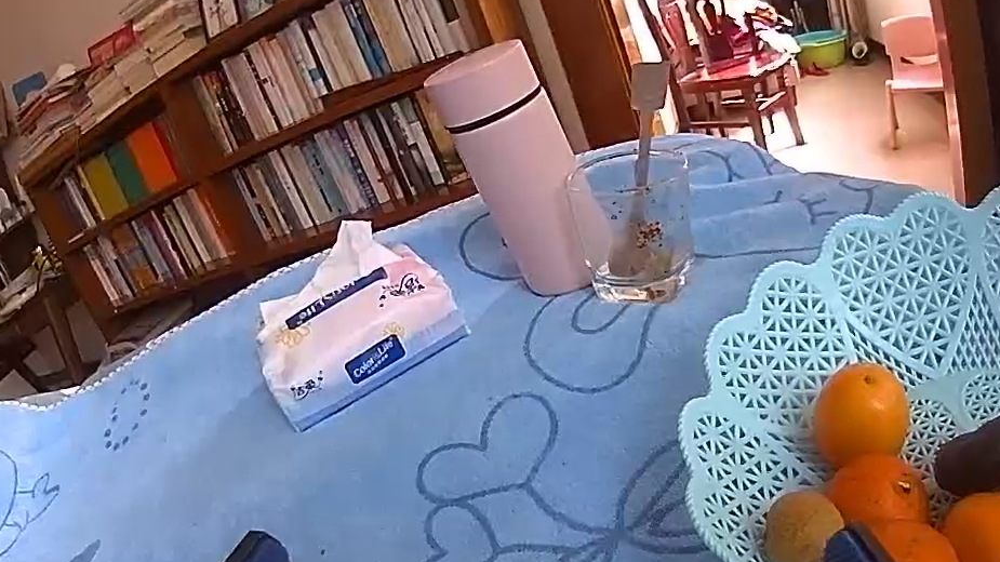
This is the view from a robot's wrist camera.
> With x increasing rightward, is the step dx from the bookshelf located at 261,150 to the image centre positive?
yes
> If the spoon located at 639,237 were put where the bookshelf located at 261,150 is and the bookshelf located at 261,150 where the spoon located at 639,237 is, would the bookshelf located at 261,150 be moving toward the camera?
yes
> Would the bookshelf located at 261,150 have a smaller row number than the tissue pack located at 358,334 in an image array where row 0 is the top?
yes
> Which is safer from a crop that removes the top part of the photo, the tissue pack located at 358,334 or the pink flask located at 509,161?
the tissue pack
> If you covered the half of the photo that does show the bookshelf located at 261,150, which half would stay visible, right or left?
right
> The arm must reach the tissue pack located at 358,334, starting from the pink flask located at 509,161; which direction across the image is that, right or left?
left
